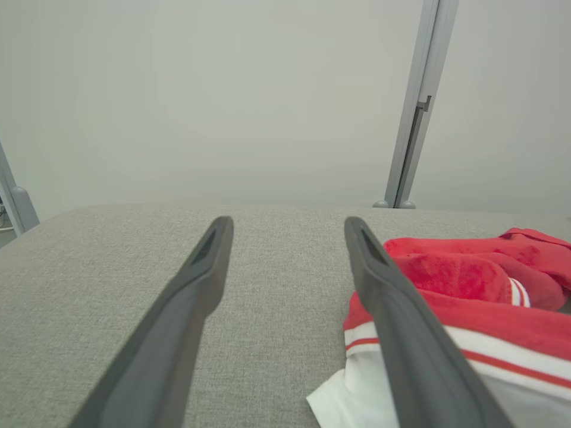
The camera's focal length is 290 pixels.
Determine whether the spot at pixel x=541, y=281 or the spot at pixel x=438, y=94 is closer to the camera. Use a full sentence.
The nearer to the camera, of the spot at pixel x=541, y=281 and the spot at pixel x=438, y=94, is the spot at pixel x=541, y=281.

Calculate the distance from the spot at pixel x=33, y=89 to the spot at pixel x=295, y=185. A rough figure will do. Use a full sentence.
The straight-line distance between the spot at pixel x=33, y=89 and the spot at pixel x=295, y=185 is 631mm.

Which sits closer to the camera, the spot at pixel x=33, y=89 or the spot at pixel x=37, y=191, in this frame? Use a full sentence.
Comparing the spot at pixel x=33, y=89 and the spot at pixel x=37, y=191, the smaller distance from the camera belongs to the spot at pixel x=33, y=89.

